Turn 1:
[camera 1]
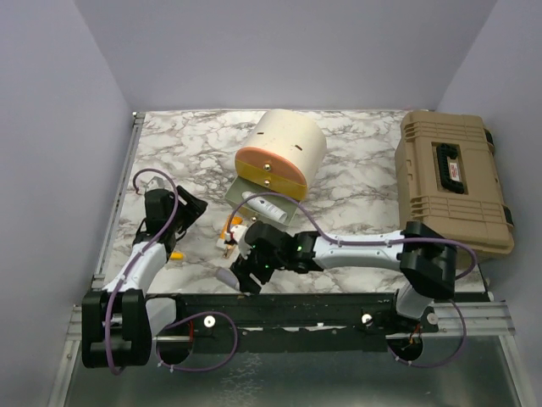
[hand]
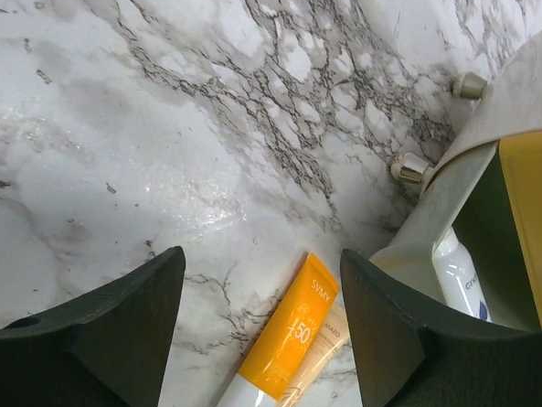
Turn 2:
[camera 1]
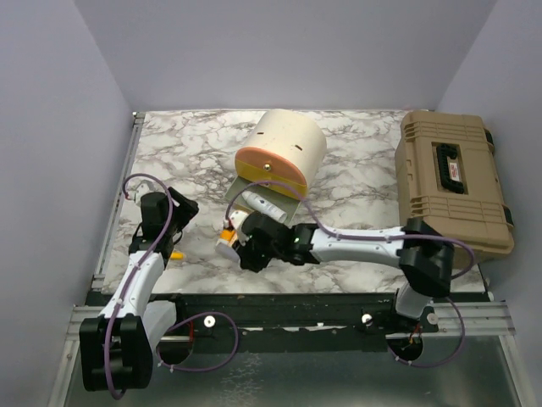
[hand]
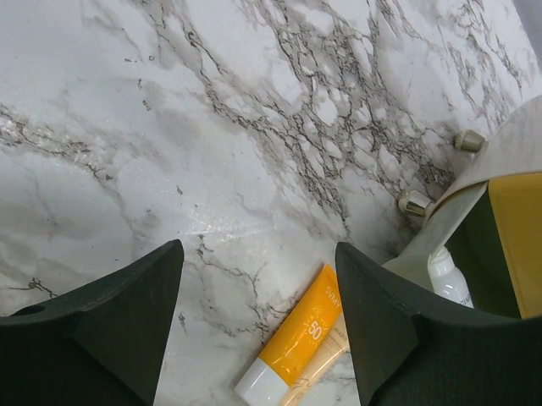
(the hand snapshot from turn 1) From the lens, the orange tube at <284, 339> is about 22.3cm away.
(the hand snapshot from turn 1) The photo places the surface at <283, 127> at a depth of 23.1cm.
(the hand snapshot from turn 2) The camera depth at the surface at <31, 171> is 16.6cm.
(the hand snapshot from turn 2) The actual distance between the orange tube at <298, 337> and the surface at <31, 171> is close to 19.8cm.
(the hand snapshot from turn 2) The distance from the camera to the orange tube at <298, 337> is 24.5cm.
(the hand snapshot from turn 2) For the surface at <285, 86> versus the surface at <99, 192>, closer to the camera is the surface at <99, 192>.
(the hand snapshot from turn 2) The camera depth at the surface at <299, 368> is 24.4cm.
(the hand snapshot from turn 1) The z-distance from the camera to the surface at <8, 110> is 14.7cm.
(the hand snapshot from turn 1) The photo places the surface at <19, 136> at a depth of 15.0cm.
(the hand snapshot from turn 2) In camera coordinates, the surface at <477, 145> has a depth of 36.2cm.
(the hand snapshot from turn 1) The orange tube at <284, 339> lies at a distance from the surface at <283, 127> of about 13.5cm.
